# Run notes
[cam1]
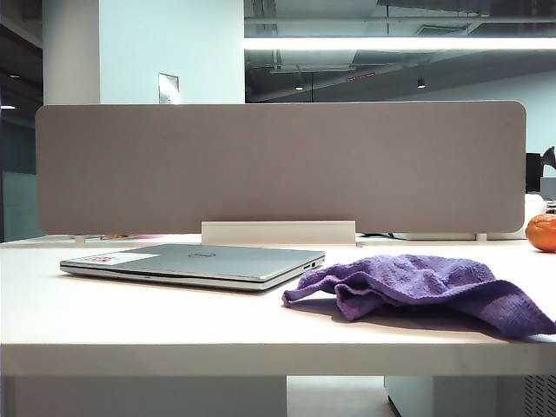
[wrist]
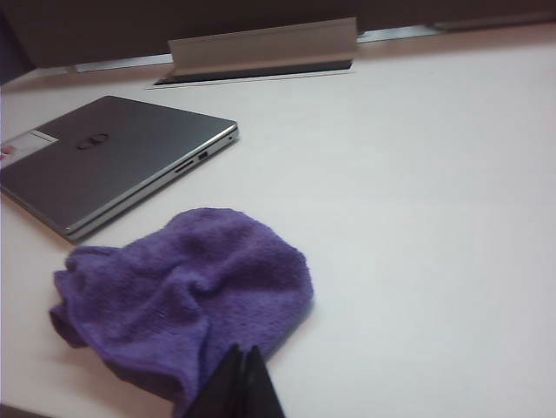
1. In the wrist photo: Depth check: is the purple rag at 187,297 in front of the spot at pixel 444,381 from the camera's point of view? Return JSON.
{"answer": false}
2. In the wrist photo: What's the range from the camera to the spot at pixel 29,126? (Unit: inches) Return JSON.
{"answer_in": 26.6}
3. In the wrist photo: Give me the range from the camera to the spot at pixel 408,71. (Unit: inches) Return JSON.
{"answer_in": 22.9}
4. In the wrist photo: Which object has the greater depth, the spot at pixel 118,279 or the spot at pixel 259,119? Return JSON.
{"answer": "spot at pixel 259,119"}
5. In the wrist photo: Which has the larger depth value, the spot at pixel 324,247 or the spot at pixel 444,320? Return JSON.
{"answer": "spot at pixel 324,247"}
